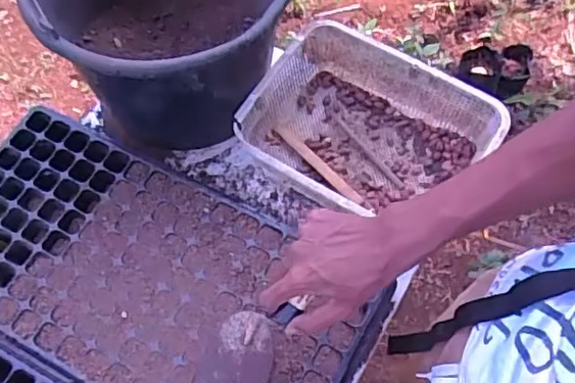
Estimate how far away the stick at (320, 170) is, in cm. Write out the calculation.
Edge pixels: (277, 126), (361, 206)
Actual size ≈ 15.2 cm
Apparent size = √((361 - 277)² + (206 - 126)²) = 116 px
Focal length ≈ 580 px
Distance from the camera = focal length · actual size / apparent size = 580 · 15.2 / 116 = 76.0 cm
